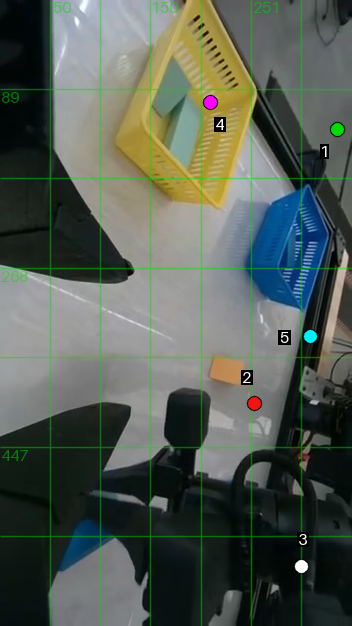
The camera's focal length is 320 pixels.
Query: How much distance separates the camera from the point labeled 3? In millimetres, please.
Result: 173
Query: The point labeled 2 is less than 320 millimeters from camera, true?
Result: No.
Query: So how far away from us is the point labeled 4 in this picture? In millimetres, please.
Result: 347
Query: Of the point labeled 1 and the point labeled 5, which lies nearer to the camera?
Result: point labeled 5
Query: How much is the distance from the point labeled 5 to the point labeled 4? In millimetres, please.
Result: 433
